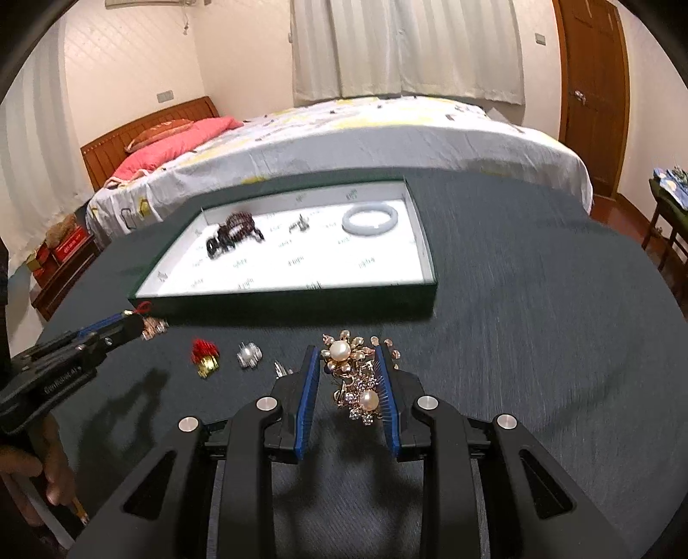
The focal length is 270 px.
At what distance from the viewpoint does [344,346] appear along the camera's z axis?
115 mm

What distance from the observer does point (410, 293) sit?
190mm

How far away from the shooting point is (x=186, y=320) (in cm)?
23.6

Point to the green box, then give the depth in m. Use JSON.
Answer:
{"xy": [300, 297], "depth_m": 0.200}

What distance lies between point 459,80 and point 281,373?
193.8 cm

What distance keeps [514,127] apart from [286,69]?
180.0cm

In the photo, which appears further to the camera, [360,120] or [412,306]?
[360,120]

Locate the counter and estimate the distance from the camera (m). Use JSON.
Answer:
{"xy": [538, 327], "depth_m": 0.173}

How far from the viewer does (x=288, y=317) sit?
0.220 m

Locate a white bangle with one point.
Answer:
[369, 221]

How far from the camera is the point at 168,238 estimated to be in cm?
39.5

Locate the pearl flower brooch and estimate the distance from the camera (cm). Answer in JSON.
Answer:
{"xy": [357, 379], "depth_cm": 11.5}

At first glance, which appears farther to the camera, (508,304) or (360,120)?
(360,120)

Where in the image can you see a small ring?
[300, 222]

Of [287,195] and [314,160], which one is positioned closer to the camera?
[287,195]

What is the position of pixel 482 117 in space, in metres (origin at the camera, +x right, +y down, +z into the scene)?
(0.488, -0.619, 0.714)

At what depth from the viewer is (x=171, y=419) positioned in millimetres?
158

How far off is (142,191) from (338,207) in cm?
88.7

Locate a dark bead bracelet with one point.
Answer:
(233, 235)

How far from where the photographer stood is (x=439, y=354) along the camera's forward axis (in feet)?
0.578

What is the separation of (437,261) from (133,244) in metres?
0.582

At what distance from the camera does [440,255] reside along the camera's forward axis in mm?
257

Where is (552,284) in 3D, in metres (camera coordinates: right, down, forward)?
(0.201, -0.004, 0.202)
